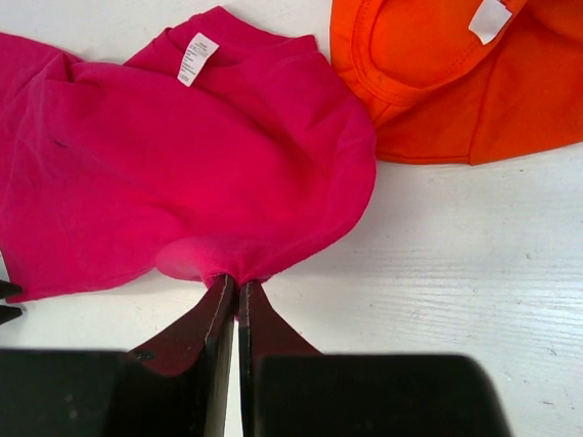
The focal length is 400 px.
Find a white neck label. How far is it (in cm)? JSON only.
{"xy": [489, 15], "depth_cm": 22.2}
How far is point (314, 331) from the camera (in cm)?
35.7
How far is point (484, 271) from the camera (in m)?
0.28
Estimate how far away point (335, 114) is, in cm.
28.9
